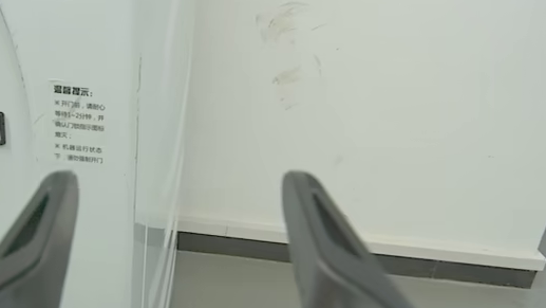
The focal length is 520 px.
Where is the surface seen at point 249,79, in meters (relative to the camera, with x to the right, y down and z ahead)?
(-0.043, -0.132, 0.935)

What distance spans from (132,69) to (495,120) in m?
0.831

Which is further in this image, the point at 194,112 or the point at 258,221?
the point at 258,221

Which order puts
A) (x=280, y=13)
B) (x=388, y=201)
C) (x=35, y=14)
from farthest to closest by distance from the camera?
(x=388, y=201) → (x=280, y=13) → (x=35, y=14)

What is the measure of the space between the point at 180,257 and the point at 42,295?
0.965m

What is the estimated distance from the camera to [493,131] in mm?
985

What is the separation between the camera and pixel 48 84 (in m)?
0.280

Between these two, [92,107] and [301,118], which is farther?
[301,118]

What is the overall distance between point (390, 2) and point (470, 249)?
496 millimetres

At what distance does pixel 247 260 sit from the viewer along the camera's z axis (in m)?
1.052

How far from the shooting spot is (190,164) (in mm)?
987

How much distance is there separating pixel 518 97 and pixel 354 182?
11.88 inches

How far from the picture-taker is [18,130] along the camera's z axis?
0.309 m

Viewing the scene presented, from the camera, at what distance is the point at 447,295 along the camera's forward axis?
1.057 metres

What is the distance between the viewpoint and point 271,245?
3.457 ft

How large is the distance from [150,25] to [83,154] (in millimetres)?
86

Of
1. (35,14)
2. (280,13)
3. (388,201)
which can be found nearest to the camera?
(35,14)

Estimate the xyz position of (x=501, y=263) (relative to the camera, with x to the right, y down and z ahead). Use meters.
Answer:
(0.420, 0.204, 1.065)

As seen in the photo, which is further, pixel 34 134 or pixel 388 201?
pixel 388 201

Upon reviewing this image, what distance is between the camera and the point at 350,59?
92.9cm

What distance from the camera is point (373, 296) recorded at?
84mm

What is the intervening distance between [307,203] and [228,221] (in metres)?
0.947

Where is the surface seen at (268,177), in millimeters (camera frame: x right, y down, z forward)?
(-10, 43, 1003)
